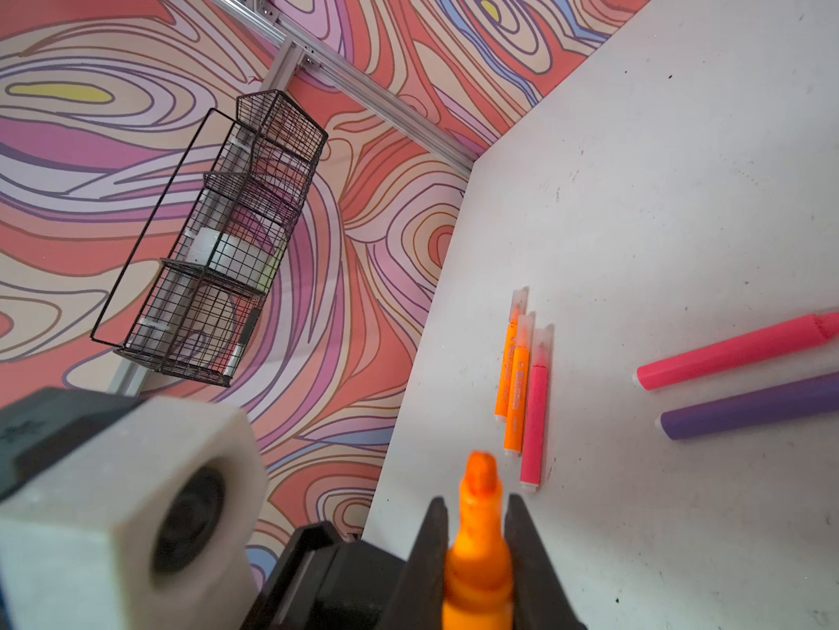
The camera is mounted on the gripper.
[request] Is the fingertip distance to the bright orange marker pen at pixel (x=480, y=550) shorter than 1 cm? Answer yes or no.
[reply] no
